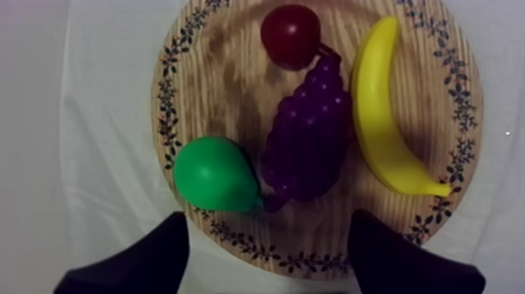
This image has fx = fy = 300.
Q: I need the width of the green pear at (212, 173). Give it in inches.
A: about 3.0 inches
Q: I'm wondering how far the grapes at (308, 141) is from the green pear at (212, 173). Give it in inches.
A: about 3.3 inches
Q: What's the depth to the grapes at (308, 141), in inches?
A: about 9.0 inches
